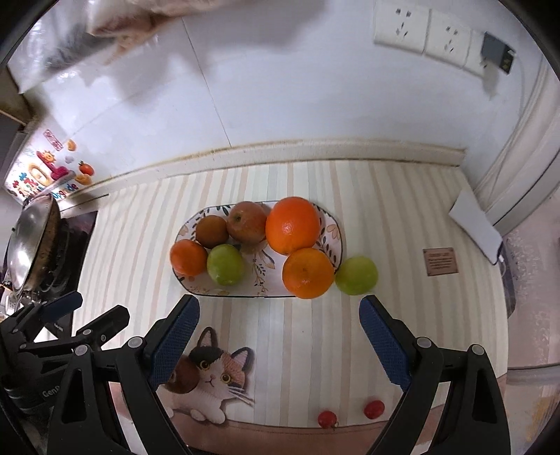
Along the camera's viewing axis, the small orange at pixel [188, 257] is 303 mm out.
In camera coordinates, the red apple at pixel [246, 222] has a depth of 306 mm.
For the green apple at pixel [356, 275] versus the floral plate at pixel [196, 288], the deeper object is the floral plate.
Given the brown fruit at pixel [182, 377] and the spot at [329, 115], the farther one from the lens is the spot at [329, 115].
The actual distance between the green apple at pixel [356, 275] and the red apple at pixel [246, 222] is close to 168 mm.
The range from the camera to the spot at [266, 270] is 335 mm.
